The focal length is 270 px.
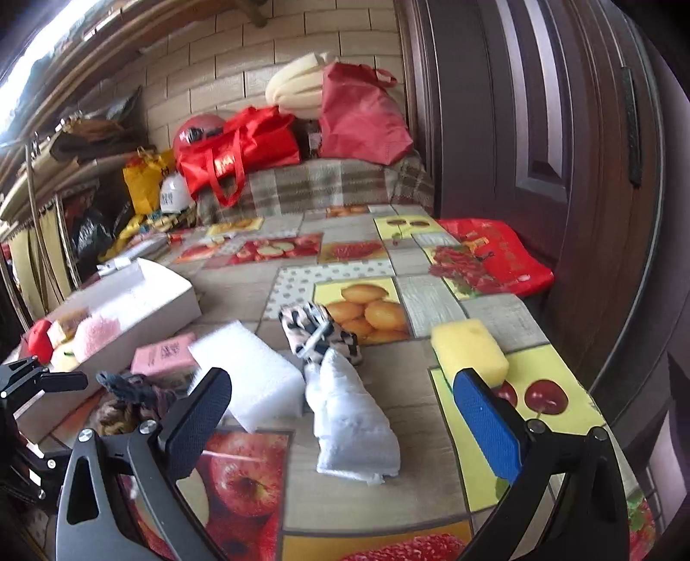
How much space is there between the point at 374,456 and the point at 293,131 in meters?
0.893

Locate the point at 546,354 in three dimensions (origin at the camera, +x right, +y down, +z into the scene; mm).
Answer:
(182, 55, 182)

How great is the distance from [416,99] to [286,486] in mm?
942

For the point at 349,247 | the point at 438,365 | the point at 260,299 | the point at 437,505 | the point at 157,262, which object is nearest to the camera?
the point at 437,505

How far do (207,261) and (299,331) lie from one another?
1.160 ft

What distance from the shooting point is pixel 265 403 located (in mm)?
143

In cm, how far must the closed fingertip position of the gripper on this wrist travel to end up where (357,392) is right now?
2.8

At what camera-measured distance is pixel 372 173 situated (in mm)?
666

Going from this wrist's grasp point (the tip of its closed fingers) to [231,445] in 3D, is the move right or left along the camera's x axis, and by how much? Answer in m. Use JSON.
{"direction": "left", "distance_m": 0.076}

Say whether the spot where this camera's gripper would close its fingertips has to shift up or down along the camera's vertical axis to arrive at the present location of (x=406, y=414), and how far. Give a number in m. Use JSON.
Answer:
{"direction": "down", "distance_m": 0.047}

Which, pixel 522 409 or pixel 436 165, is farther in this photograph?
pixel 436 165

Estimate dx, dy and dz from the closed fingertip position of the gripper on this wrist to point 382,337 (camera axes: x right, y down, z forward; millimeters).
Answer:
(36, 4, 109)

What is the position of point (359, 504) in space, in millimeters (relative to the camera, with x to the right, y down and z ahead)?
(10, 118, 114)

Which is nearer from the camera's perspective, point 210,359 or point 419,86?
point 210,359

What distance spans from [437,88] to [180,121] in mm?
1082

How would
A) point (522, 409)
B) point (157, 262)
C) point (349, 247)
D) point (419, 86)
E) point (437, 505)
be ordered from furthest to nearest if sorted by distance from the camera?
point (419, 86)
point (157, 262)
point (349, 247)
point (522, 409)
point (437, 505)

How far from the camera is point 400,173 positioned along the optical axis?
65.2 cm

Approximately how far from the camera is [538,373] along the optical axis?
0.168m

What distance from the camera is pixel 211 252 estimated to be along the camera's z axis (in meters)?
0.488

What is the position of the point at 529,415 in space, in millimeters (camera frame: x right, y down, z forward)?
(133, 86, 139)

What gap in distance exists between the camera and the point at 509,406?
7.4 cm

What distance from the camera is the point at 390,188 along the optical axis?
0.676 meters

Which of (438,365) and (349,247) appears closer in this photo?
(438,365)

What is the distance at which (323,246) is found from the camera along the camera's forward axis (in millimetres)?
443

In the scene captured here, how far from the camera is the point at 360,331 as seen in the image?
251 mm

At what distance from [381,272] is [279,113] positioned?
640 mm

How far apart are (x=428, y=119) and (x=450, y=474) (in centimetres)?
85.9
